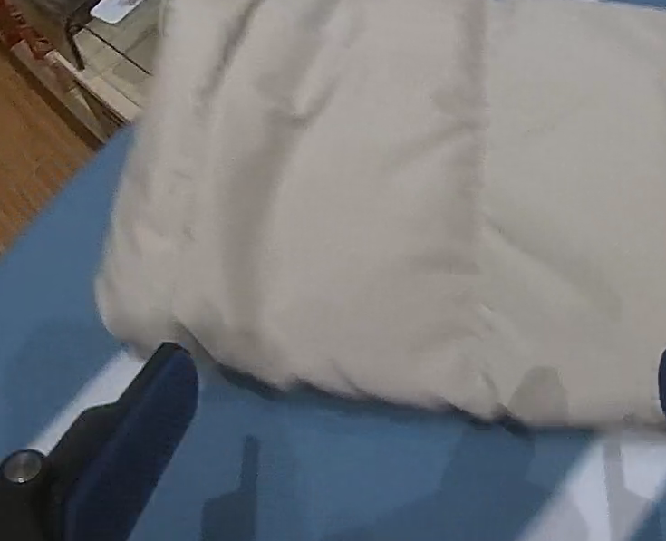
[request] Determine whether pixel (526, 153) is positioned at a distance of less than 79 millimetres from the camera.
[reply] no
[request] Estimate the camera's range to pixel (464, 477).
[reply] 153 millimetres
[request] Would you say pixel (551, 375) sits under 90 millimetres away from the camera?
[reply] no
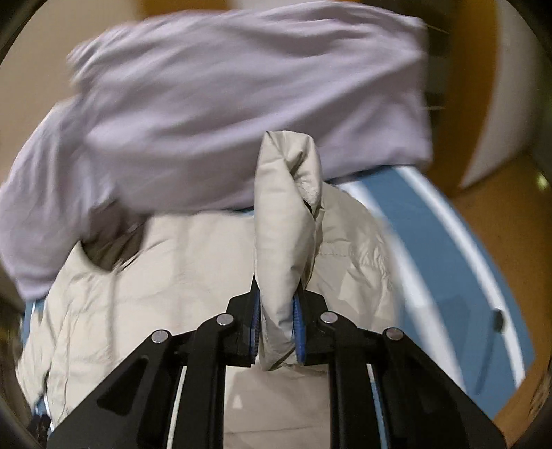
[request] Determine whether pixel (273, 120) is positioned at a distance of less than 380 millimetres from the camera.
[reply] yes
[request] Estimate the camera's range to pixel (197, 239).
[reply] 303 millimetres
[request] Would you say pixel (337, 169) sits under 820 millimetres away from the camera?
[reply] yes
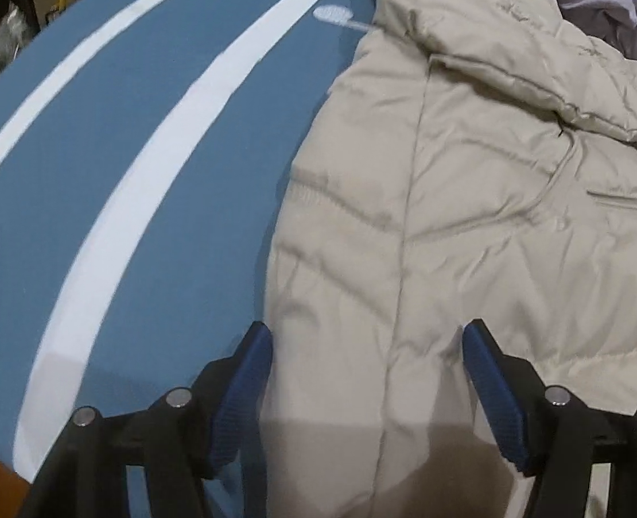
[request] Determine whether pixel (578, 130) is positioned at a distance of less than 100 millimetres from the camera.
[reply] no
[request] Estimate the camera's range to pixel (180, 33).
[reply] 209 millimetres
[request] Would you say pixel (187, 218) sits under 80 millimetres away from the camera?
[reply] no
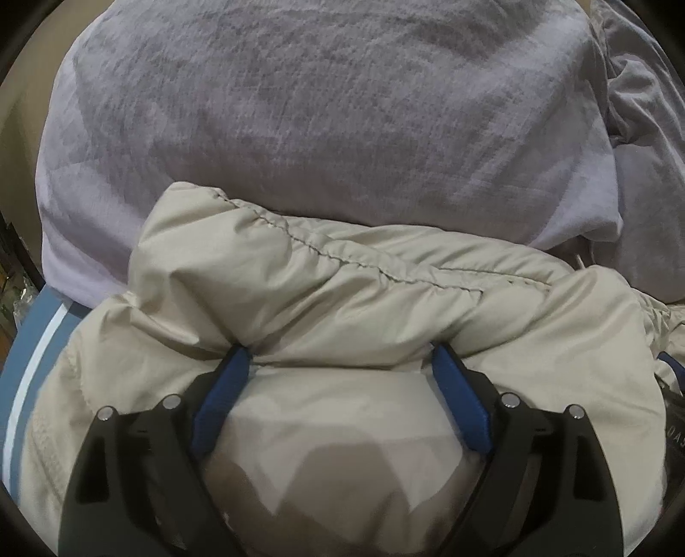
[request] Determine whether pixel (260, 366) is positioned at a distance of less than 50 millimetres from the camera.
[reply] no
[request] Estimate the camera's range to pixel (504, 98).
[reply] 84 millimetres
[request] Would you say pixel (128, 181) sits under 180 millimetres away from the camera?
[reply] yes
